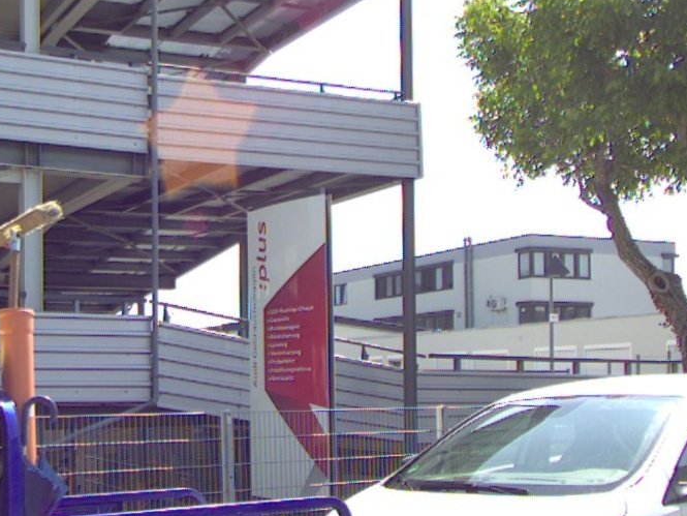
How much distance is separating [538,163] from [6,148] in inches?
461

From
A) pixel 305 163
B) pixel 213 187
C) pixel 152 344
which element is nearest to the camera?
pixel 152 344

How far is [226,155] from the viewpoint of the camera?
45.5ft

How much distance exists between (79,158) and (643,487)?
9603 millimetres

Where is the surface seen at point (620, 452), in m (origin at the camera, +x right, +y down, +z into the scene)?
(1.56, 1.10, 6.30)

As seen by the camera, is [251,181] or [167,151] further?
[251,181]

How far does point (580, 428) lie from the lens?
639cm

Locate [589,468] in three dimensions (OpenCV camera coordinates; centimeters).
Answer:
(141, 121, 638)

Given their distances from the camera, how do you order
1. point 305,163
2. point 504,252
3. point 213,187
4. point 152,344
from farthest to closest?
point 504,252, point 213,187, point 305,163, point 152,344

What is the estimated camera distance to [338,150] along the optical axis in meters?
14.9

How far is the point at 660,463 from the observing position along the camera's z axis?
4.84 metres

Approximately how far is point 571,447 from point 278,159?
28.0 feet

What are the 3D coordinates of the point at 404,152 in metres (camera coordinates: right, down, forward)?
(0.80, -1.45, 15.60)

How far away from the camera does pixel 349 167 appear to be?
14991 mm

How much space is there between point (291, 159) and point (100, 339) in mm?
3751

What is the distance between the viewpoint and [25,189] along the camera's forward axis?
12.4 meters

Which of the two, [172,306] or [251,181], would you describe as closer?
[172,306]

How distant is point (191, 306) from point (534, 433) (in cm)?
781

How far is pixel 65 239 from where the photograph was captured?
1864 cm

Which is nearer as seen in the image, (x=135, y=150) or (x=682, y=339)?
(x=135, y=150)

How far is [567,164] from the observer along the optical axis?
771 inches

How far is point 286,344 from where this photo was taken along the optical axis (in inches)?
361

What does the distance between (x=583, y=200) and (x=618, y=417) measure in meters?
13.2
